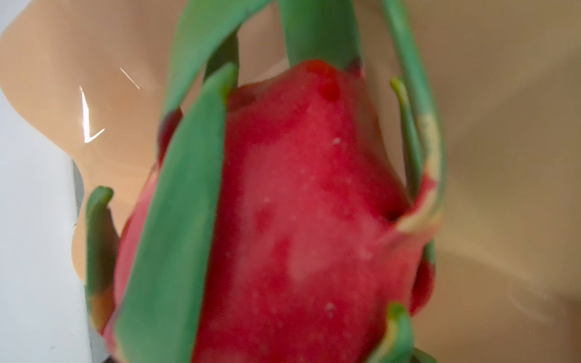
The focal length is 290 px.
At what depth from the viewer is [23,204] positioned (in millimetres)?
276

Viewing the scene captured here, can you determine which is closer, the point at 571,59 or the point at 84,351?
the point at 571,59

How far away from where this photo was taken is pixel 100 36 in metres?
0.121

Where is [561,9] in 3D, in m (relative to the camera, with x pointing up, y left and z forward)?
(0.035, -0.058, 0.071)

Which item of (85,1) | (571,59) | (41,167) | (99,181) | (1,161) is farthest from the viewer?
(41,167)

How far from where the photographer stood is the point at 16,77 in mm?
118

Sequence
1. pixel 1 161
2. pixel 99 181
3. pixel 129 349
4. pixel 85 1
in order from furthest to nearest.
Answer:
1. pixel 1 161
2. pixel 99 181
3. pixel 85 1
4. pixel 129 349

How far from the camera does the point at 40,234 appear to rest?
308 millimetres

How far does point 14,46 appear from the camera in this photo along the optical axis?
0.114 metres

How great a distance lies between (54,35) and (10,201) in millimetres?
247

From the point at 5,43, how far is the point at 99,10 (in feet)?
0.140

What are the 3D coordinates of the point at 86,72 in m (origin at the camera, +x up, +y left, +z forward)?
(0.046, 0.093, 0.126)

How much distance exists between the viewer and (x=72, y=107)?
5.12 inches

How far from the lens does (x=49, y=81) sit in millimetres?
122

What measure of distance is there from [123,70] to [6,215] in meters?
0.264

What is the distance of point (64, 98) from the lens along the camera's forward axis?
12.7cm

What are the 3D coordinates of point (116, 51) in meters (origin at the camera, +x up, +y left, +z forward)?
(0.055, 0.079, 0.126)

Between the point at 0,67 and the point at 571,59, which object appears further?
the point at 0,67

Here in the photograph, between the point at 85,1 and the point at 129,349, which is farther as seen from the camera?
the point at 85,1

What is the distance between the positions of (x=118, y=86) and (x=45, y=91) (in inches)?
1.22

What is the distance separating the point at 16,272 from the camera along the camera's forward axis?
30.4 centimetres

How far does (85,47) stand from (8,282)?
343 millimetres

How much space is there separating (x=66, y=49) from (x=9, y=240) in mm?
285
